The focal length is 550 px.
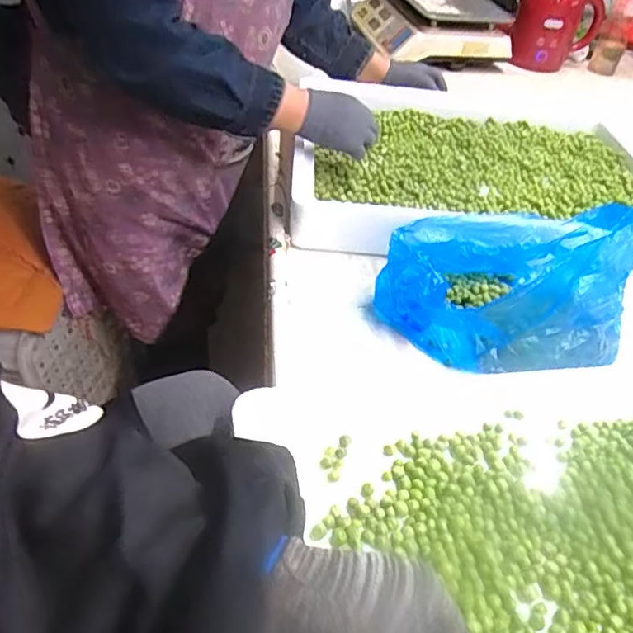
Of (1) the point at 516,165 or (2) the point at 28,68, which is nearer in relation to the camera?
(2) the point at 28,68

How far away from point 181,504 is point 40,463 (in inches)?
3.09

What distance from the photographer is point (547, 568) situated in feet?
1.23

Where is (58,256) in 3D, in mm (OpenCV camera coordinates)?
(-424, -98, 924)

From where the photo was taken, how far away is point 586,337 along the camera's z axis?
55.0 cm

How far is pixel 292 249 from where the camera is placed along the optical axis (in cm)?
69.1

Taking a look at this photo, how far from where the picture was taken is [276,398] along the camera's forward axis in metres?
0.44

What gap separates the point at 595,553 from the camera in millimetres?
385

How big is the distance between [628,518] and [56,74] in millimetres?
808

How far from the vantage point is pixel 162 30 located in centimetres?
60.1

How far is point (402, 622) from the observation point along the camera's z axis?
236 mm

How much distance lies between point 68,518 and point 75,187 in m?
0.66

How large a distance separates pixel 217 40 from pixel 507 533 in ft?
1.94

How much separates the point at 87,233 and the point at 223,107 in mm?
333

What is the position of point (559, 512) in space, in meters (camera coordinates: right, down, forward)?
(0.189, 0.152, 0.410)

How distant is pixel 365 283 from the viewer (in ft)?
2.19

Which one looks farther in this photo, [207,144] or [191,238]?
[191,238]

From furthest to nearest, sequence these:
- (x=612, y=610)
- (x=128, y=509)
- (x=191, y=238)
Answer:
(x=191, y=238)
(x=612, y=610)
(x=128, y=509)

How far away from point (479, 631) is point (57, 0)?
0.90 m

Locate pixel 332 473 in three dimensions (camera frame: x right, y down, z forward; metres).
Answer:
(0.012, 0.120, 0.413)

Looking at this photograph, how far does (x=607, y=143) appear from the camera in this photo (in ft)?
3.08

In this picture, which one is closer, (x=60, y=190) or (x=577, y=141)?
(x=60, y=190)

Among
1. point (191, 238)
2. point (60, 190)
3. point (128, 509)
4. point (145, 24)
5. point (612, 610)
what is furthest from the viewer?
point (191, 238)
